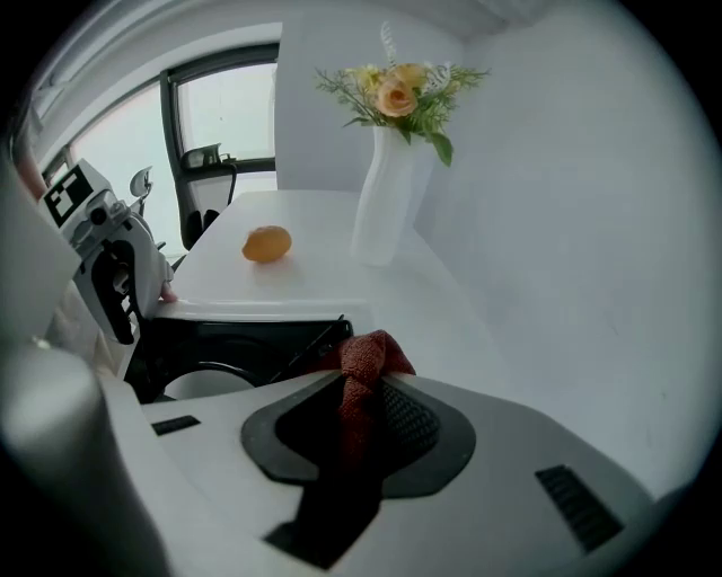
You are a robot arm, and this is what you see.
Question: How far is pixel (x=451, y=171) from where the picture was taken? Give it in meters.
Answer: 0.838 m.

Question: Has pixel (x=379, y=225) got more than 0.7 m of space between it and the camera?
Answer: No.

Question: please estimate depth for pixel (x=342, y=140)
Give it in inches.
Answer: 31.0 in.

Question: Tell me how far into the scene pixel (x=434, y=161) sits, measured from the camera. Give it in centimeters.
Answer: 95.8 cm.

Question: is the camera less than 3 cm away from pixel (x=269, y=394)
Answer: No.

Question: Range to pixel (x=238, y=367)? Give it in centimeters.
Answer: 10.1 cm.

